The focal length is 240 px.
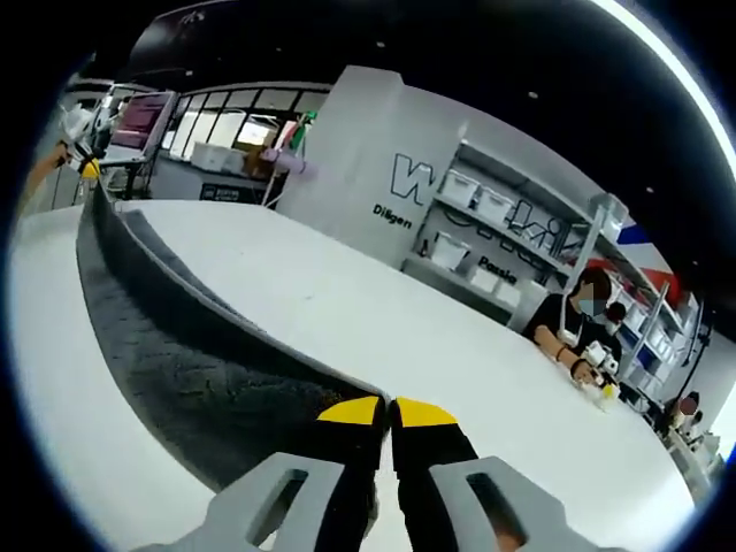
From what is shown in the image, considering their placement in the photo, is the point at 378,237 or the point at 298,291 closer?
the point at 298,291

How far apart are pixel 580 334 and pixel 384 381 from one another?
1.290 m

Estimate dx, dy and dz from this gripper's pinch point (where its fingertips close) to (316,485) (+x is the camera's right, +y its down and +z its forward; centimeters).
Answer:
(-3.1, 0.4, -7.5)

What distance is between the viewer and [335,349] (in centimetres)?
34.4

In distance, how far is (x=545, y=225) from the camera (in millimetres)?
2291

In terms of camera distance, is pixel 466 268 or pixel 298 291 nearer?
pixel 298 291

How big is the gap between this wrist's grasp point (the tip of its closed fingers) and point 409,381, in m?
0.237

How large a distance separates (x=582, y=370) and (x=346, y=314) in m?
0.864

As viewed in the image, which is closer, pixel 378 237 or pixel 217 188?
pixel 217 188

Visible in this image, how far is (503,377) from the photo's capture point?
0.481m

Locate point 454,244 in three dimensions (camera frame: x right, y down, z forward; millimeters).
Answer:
(660, -387, 2121)

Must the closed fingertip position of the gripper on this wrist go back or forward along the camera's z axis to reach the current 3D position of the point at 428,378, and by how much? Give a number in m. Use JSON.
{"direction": "forward", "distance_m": 0.244}

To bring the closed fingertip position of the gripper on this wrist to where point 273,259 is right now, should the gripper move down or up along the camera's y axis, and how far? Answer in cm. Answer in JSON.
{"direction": "up", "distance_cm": 12.2}

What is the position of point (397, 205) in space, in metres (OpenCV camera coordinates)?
(0.170, -0.914, 2.612)

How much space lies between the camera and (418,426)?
0.085 metres

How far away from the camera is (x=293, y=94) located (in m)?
2.937

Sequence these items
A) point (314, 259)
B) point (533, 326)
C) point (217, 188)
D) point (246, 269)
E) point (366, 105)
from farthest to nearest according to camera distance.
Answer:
point (366, 105)
point (217, 188)
point (533, 326)
point (314, 259)
point (246, 269)

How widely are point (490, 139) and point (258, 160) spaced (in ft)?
8.869

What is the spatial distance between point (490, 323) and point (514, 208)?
2064mm

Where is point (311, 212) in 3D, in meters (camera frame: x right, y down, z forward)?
(-0.837, -0.883, 2.691)

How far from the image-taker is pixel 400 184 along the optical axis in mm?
2554

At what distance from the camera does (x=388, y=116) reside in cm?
231.8

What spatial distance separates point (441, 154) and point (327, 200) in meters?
1.408

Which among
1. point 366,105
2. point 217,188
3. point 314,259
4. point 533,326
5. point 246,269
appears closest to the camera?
point 246,269

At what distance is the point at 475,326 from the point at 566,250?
2.461 m

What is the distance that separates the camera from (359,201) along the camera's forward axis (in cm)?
267.4

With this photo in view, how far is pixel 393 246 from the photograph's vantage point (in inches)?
106.63
